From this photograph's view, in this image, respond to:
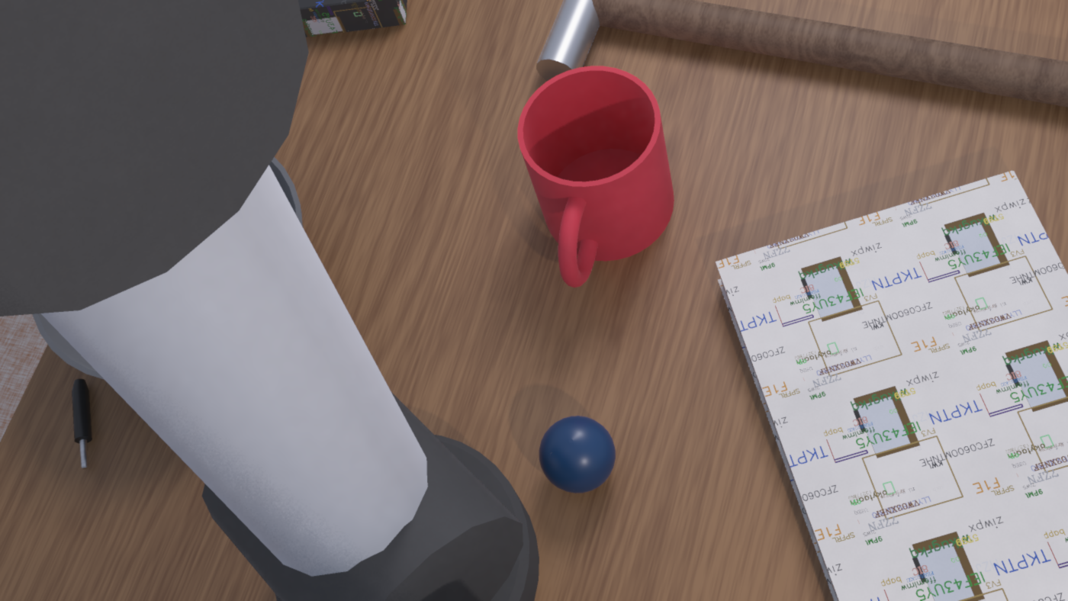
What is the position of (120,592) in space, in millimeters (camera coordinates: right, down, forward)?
(-226, 159, 700)

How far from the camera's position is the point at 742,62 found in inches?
30.77

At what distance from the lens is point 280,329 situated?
0.388 m

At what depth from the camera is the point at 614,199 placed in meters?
0.679

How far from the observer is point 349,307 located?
0.755 meters

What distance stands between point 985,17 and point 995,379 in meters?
0.245

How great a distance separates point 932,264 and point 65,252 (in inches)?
19.75

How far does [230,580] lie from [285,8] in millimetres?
475

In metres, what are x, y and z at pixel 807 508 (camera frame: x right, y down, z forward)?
(0.134, 0.102, 0.629)

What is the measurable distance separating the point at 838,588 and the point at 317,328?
0.318 meters

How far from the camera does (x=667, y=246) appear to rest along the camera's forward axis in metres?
0.734

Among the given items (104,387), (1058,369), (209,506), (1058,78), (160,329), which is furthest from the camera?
(104,387)

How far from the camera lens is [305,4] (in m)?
0.829

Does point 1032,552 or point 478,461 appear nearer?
point 1032,552

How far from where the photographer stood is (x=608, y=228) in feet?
2.310

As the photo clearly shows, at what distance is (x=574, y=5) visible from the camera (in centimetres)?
79.1

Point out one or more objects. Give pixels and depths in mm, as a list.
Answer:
- mug (596, 145): 762 mm

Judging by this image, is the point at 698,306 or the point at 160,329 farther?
the point at 698,306
